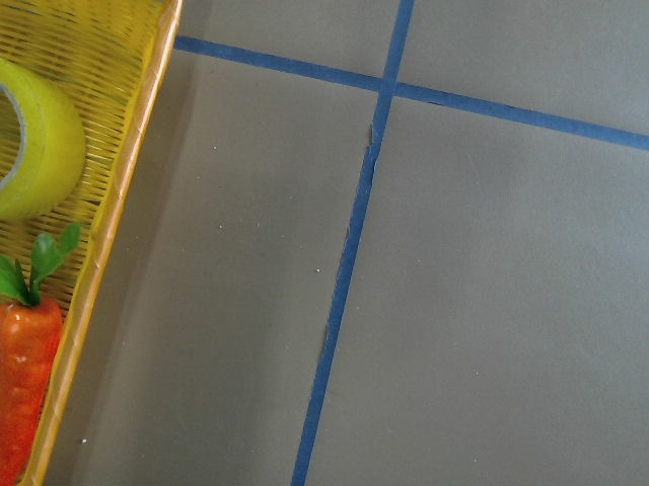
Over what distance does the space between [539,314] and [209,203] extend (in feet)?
0.822

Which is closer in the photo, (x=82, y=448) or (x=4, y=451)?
(x=4, y=451)

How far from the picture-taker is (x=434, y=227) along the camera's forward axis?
1.106ft

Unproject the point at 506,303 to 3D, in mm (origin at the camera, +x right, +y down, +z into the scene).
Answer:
(130, 44, 337)

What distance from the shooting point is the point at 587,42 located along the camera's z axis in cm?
33.3

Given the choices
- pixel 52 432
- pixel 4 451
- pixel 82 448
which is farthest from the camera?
pixel 82 448

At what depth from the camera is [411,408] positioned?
0.339m

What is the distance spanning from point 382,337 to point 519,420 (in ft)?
0.377

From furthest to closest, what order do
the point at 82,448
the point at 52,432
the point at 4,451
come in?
the point at 82,448, the point at 4,451, the point at 52,432

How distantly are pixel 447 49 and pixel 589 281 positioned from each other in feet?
0.641

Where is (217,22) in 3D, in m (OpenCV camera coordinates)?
(-0.078, -0.157, 0.336)

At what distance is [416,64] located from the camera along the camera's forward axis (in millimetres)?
335

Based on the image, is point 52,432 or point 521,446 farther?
point 521,446

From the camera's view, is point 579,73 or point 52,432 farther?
point 579,73

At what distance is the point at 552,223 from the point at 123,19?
1.068ft

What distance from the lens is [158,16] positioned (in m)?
0.279

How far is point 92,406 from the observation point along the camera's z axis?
0.343m

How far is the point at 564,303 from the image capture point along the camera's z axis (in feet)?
1.102

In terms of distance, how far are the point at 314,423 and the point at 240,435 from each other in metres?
0.055

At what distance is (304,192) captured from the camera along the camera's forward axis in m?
0.337

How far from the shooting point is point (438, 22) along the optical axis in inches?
13.18

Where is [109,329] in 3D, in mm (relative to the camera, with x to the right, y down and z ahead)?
(-158, 64, 342)

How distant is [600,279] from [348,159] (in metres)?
0.200
